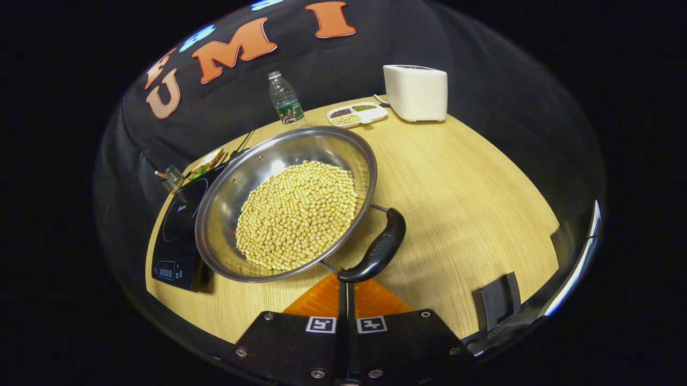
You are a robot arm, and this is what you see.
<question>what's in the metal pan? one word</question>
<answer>Beans</answer>
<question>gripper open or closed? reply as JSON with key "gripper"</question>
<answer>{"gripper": "closed"}</answer>
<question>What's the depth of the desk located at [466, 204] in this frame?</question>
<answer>approx. 0.179 meters</answer>
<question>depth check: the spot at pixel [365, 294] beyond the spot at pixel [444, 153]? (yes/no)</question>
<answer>no</answer>
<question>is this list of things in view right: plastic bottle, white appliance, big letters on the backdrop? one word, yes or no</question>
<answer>Yes</answer>
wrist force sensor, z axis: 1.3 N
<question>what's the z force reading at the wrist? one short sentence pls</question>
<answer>The wrist z force reads 1.3 N.</answer>
